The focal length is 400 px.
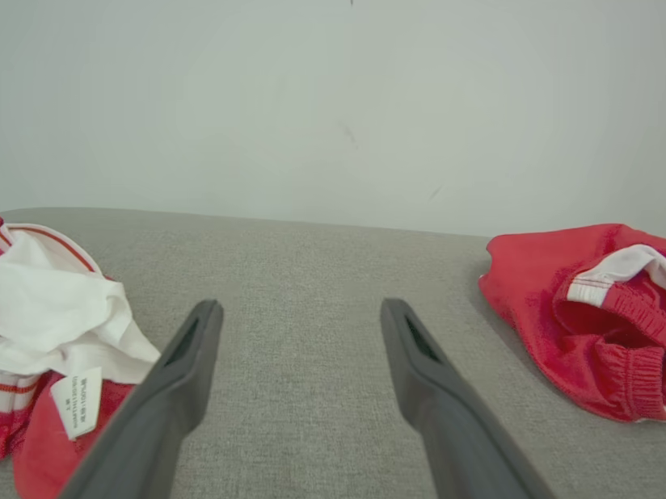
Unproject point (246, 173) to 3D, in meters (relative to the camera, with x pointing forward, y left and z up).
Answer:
(0.596, 0.132, 0.116)

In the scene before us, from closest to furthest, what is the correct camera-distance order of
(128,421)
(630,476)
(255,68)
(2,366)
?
1. (128,421)
2. (2,366)
3. (630,476)
4. (255,68)

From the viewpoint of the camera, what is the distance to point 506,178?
2.188 ft

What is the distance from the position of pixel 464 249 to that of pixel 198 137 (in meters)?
0.392

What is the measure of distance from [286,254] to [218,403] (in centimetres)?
17.0

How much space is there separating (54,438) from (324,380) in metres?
0.139

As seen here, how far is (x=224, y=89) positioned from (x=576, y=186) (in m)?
0.584

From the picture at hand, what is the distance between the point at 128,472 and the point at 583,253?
335 millimetres

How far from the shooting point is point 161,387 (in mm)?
72

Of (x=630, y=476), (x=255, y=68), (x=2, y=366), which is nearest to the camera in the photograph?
(x=2, y=366)

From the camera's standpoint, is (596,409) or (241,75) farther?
(241,75)

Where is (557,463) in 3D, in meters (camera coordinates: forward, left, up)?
(0.209, -0.114, -0.109)

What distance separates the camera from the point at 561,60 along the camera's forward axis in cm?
58.9

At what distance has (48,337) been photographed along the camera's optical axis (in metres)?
0.158

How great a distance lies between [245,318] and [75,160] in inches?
18.11

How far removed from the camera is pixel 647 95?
0.635 meters

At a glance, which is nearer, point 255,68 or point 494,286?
point 494,286

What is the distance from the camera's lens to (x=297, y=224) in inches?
16.90

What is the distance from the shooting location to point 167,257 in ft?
1.083

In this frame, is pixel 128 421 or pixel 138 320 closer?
pixel 128 421

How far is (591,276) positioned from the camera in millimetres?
271

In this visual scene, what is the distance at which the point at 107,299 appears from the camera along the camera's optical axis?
0.169 metres

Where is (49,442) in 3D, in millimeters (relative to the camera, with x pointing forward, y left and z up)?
(148, 116, -79)
